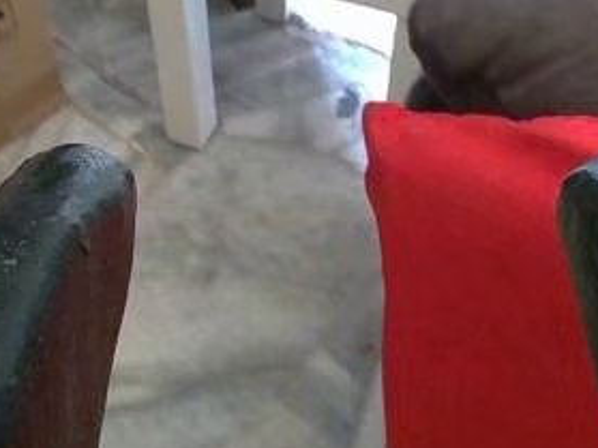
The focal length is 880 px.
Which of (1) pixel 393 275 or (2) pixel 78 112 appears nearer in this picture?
(1) pixel 393 275

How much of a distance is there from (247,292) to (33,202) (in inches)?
34.93

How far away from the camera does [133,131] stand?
3.630 ft

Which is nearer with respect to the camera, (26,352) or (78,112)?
(26,352)

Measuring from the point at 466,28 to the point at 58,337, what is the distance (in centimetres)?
38.9

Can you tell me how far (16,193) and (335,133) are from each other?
3.394 feet

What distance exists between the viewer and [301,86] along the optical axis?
116.4cm

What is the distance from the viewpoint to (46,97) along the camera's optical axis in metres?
1.089

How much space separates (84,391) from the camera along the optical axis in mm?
83

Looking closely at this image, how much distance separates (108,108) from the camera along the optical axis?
112.8 centimetres

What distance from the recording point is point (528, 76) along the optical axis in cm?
41.6

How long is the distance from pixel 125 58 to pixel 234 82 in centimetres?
16.2

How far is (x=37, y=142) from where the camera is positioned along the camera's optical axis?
1.090m

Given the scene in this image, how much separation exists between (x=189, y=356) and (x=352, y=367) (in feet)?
0.560

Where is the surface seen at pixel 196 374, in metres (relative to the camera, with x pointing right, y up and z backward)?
(-0.107, -0.153, -0.912)

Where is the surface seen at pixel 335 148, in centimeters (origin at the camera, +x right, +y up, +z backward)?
(4.5, 9.8, -109.8)

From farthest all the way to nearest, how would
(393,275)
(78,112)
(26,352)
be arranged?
(78,112) > (393,275) > (26,352)

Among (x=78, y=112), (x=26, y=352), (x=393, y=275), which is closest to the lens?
(x=26, y=352)

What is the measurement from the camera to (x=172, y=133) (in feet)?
3.550

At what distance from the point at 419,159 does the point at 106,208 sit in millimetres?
314

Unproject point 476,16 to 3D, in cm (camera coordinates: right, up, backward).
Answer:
(8.9, 10.5, -42.7)

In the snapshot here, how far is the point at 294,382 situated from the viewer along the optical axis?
908mm
